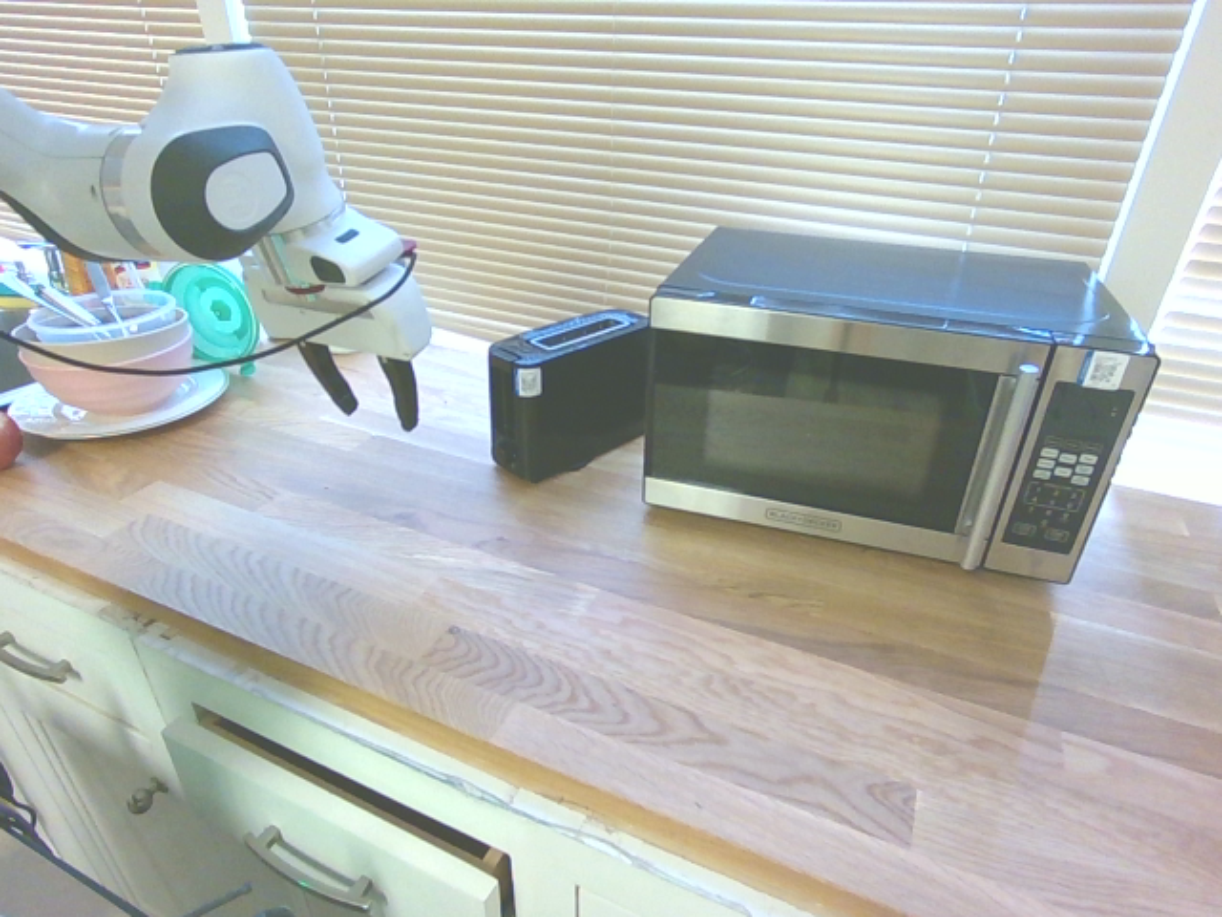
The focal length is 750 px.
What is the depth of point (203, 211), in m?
0.502
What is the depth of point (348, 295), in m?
0.626
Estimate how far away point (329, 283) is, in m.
0.619
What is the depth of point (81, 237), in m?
0.541
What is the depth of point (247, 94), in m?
0.536
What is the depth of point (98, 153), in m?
0.507
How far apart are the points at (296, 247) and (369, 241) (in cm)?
5.6
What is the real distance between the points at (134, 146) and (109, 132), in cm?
3.9
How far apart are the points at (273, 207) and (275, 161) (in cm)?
3.2
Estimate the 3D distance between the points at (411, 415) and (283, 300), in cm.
15.5
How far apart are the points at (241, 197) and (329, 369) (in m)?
0.250
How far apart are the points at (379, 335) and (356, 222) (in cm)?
9.5
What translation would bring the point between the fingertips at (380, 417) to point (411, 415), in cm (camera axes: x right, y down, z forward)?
4.0, 0.0, -3.4
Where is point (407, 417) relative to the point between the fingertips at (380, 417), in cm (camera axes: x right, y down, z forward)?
3.8, 0.2, -3.8
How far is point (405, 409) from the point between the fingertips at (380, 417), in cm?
5.9
